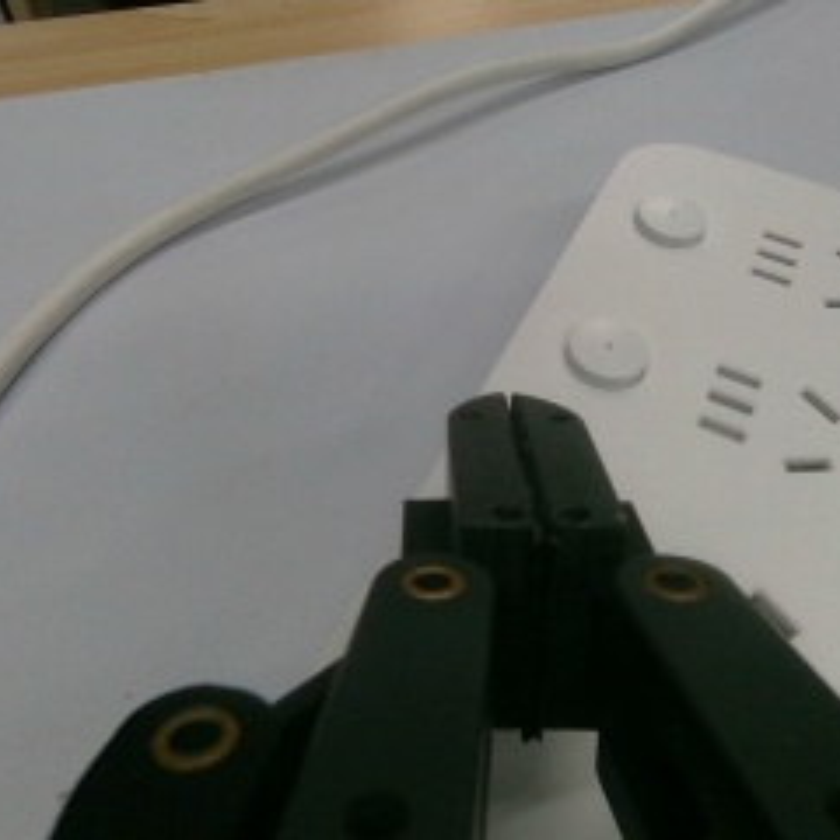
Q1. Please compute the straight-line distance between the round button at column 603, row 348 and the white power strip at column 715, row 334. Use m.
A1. Roughly 0.02 metres.

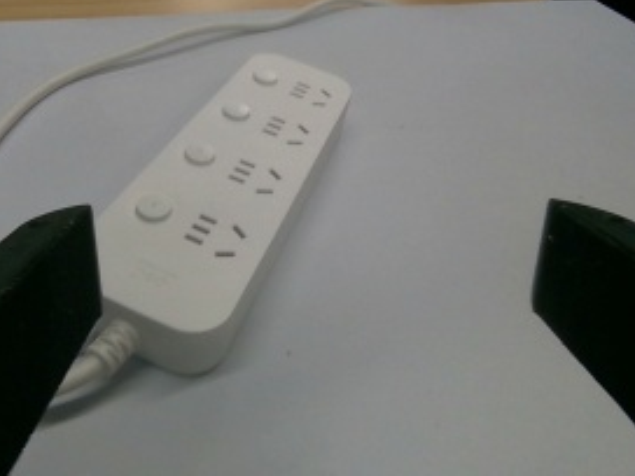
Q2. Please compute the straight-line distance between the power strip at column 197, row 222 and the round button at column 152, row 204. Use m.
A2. Roughly 0.02 metres.

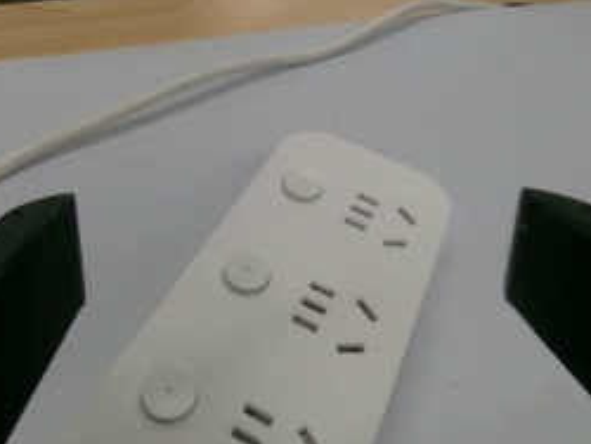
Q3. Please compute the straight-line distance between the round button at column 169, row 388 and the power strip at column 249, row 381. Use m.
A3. Roughly 0.02 metres.

